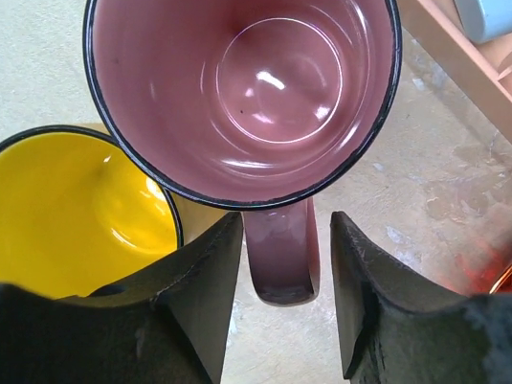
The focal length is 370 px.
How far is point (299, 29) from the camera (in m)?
0.13
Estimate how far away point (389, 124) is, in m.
0.22
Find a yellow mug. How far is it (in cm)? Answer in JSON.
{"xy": [83, 220], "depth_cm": 20.4}
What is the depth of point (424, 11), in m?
0.17
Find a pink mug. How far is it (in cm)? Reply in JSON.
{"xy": [242, 43], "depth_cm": 13.6}
